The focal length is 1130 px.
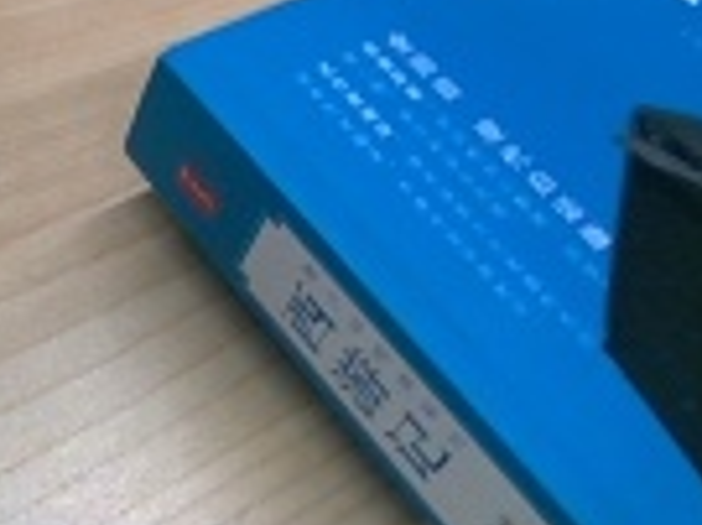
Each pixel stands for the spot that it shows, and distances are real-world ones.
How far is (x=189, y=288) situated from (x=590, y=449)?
81mm

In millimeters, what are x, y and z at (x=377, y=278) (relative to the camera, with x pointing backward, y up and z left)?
(-185, -2, -3)

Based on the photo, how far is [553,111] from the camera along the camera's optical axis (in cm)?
22.3

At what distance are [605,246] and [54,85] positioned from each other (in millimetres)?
117

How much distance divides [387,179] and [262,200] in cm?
2.2

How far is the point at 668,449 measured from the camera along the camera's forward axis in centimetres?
18.7

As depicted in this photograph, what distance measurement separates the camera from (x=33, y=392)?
19.9 cm

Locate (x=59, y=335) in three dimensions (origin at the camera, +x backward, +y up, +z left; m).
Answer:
(-0.206, -0.014, 0.054)

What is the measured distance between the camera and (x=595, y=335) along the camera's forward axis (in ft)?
0.639

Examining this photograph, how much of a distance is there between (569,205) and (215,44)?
0.227ft

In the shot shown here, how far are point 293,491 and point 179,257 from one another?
0.166 ft

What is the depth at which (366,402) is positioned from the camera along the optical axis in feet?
0.639

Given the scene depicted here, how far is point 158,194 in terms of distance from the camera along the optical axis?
0.692ft

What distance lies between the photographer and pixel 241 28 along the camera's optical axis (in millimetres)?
205

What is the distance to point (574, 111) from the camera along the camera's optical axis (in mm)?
225

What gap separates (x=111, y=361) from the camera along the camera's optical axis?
8.19 inches

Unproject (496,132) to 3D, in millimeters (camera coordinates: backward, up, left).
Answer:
(-215, 24, -26)
